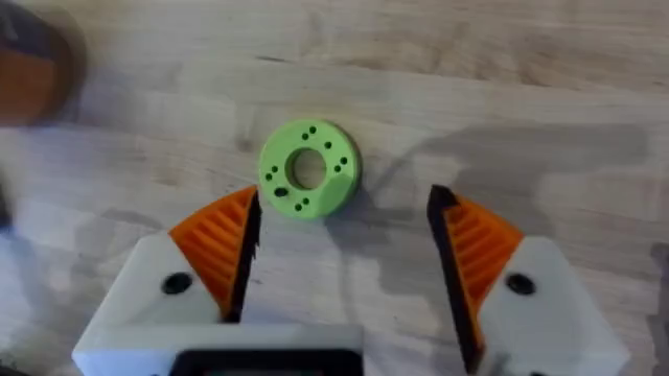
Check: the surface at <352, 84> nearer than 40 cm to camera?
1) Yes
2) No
1
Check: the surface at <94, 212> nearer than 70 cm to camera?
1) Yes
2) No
1
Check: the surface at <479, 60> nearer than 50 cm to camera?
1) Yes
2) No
1
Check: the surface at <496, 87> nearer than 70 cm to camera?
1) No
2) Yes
2
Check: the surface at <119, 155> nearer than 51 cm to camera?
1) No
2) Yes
2
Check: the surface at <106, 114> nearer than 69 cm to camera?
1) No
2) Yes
2
